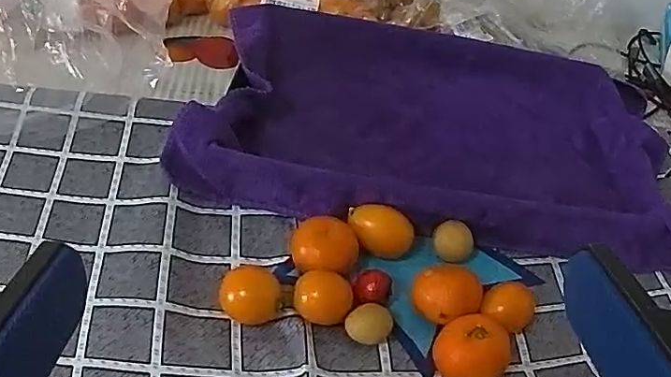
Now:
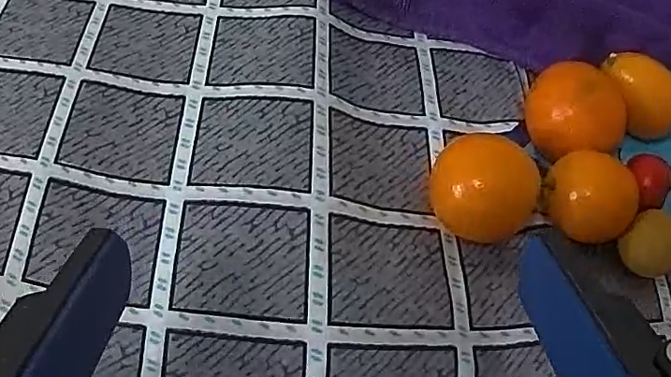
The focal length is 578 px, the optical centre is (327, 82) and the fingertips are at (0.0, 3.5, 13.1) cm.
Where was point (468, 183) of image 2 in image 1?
[237, 293]
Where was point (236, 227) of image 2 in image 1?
[117, 318]
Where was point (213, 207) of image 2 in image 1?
[107, 308]
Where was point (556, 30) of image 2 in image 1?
[317, 197]
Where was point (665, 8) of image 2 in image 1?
[448, 156]
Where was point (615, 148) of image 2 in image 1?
[347, 267]
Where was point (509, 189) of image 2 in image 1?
[261, 295]
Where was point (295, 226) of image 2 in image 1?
[147, 317]
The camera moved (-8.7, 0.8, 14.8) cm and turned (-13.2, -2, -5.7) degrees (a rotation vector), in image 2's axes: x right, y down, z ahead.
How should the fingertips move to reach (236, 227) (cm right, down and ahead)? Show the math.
Same point in image 1: (117, 318)
Lens distortion: too large to triangulate
Depth by eye ≈ 15.7 cm
Right of the camera ≈ -2.6 cm
Down from the camera ≈ 4.1 cm
Offset = (right, down, depth) - fingertips = (-2.6, 4.1, 15.7) - (0.0, 3.5, 13.1) = (-2.6, 0.6, 2.6) cm
If I closed now, would that point be between the fingertips? no
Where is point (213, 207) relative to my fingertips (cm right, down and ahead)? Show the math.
Same point in image 1: (107, 308)
Lens distortion: too large to triangulate
Depth by eye ≈ 16.1 cm
Right of the camera ≈ -3.3 cm
Down from the camera ≈ 3.6 cm
Offset = (right, down, depth) - fingertips = (-3.3, 3.6, 16.1) - (0.0, 3.5, 13.1) = (-3.3, 0.1, 3.0) cm
If I closed now, would that point be between the fingertips? no
